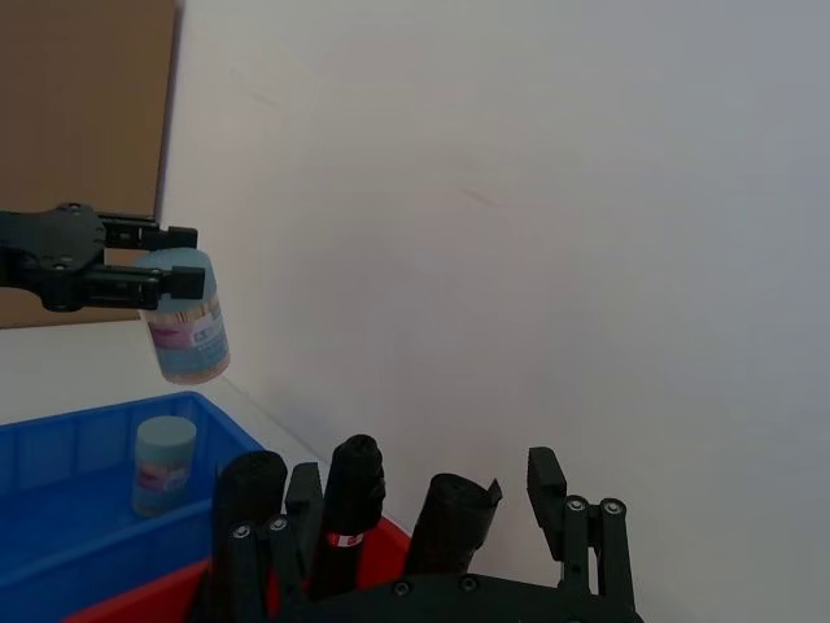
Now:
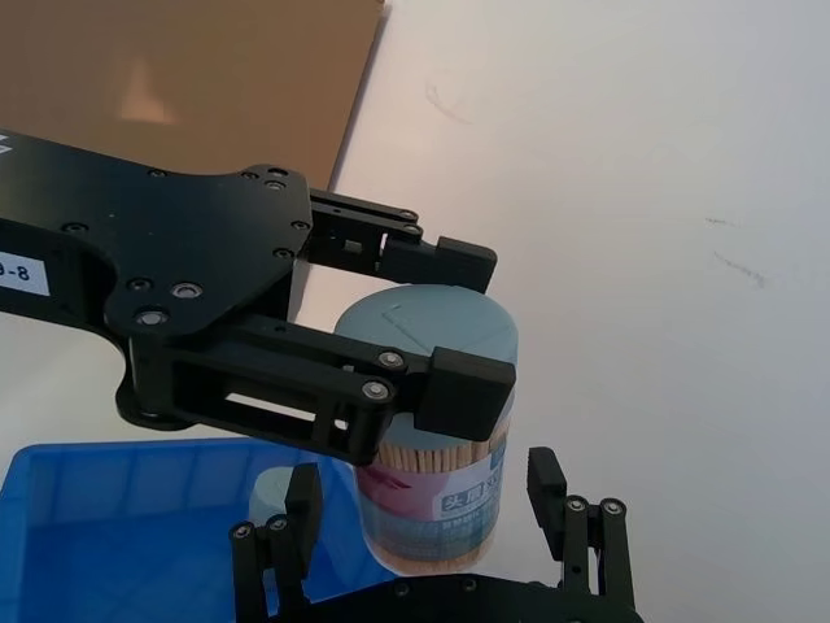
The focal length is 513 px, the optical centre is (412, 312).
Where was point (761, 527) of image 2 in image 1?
[510, 364]
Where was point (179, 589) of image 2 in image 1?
[88, 531]
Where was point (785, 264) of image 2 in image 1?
[496, 183]
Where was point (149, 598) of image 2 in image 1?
[62, 542]
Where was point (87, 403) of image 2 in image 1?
out of view
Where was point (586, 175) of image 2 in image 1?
[367, 136]
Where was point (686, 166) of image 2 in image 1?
[430, 122]
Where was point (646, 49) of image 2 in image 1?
[391, 33]
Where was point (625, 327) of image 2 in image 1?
[412, 249]
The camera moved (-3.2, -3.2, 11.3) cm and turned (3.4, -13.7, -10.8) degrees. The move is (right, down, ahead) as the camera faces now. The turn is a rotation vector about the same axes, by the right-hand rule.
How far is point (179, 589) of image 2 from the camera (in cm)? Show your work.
Match in image 1: (88, 531)
Lens distortion: small
With the camera's turn undone = (88, 531) rotated by (-3.4, 13.7, 10.8) degrees = (201, 491)
Shift in y = 491 - 589 = -98 px
Pixels from centre = 491 - 312 = 179 px
Depth = (focal length × move down - pixels from centre × move ahead) / shift = (513 × (-3.2) - 179 × 11.3) / (-98) = (-1641.6 - 2022.7) / (-98) = -3664.3 / (-98) = 37.4 cm
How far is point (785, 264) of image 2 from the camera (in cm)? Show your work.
Match in image 1: (496, 183)
Lens distortion: small
With the camera's turn undone = (496, 183) rotated by (-3.4, 13.7, 10.8) degrees = (649, 237)
Shift in x = 649 - 785 = -136 px
Pixels from centre = 649 - 412 = 237 px
Depth = (focal length × move right - pixels from centre × move ahead) / shift = (513 × (-3.2) - 237 × 11.3) / (-136) = (-1641.6 - 2678.1) / (-136) = -4319.7 / (-136) = 31.8 cm
